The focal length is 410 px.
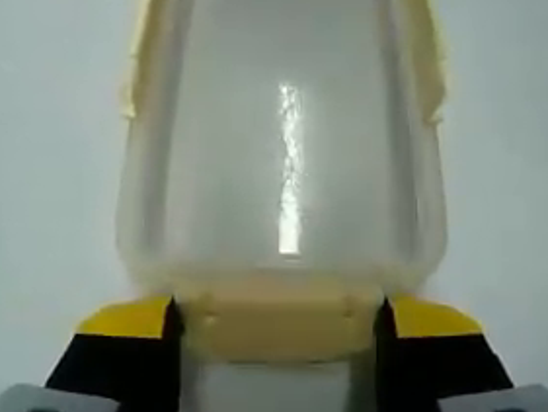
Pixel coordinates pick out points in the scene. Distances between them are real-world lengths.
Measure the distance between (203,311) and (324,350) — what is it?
0.123ft

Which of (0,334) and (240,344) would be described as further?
(0,334)

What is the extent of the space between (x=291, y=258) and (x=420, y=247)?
0.04 metres

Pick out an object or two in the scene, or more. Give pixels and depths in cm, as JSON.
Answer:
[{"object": "container", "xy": [281, 112], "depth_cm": 14.6}]

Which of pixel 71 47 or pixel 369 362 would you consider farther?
pixel 71 47

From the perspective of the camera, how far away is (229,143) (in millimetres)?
144

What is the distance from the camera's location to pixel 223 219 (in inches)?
5.47

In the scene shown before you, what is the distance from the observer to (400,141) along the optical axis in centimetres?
14.3

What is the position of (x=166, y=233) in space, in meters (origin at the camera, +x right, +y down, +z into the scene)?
(-0.036, 0.010, 0.139)

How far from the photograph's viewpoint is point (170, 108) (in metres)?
0.15

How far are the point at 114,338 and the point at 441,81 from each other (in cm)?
14.2

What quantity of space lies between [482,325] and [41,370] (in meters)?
0.17

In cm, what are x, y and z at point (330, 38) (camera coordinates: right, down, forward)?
(2.2, -6.6, 15.3)

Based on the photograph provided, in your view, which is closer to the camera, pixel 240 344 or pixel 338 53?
pixel 240 344

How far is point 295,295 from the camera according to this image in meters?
0.12

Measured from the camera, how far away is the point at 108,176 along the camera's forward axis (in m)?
0.16

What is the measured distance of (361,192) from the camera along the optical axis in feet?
0.46

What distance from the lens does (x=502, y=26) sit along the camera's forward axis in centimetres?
17.2
